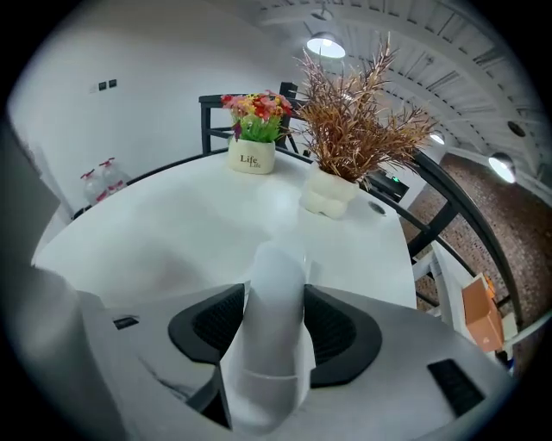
Pixel (x=241, y=158) and pixel (x=340, y=170) differ in depth, and the closer of them is pixel (x=340, y=170).
Relative to the camera, pixel (x=187, y=276) sits at a depth of 13.2 centimetres.
The distance of pixel (x=187, y=276) from pixel (x=255, y=105) is about 32.2 centimetres.
Seen from the camera, pixel (x=255, y=105) lies at a depth of 21.7 centimetres.
The distance between the camera and pixel (x=227, y=320) comes out to 7.1 centimetres.
A string stretched from pixel (x=227, y=320) to pixel (x=340, y=170) would measure 24.7 centimetres.
In camera coordinates, pixel (x=319, y=235) has a depth of 22.8 centimetres.
